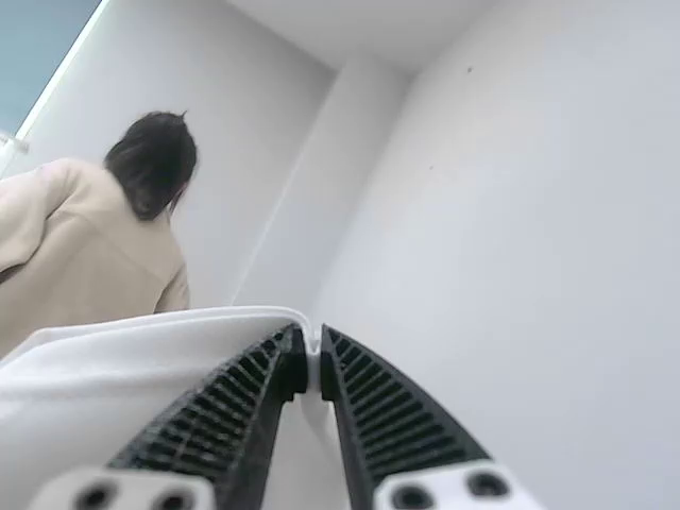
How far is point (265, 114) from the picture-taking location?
136.1 cm

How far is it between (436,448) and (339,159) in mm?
1080

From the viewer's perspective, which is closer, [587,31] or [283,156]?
[587,31]

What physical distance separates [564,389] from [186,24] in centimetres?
135.4

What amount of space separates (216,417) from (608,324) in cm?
36.8

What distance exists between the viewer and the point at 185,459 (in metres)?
0.080

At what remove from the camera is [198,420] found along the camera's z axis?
3.48 inches

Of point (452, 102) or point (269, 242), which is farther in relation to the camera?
point (269, 242)

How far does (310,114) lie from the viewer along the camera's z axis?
4.568 ft

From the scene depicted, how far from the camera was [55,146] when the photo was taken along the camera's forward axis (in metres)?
1.238

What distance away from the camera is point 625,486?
0.993 feet

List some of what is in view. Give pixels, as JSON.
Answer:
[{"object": "white shirt", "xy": [117, 372]}]

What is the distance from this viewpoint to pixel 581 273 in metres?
0.420

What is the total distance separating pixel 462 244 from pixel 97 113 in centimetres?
107.8

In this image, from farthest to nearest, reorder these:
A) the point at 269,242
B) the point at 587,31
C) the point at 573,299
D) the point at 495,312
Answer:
the point at 269,242
the point at 587,31
the point at 495,312
the point at 573,299

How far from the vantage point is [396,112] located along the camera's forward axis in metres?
1.188

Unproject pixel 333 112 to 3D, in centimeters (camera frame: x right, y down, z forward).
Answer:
(-0.2, -32.9, 115.9)

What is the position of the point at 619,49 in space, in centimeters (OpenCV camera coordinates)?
(31.2, -21.8, 52.6)
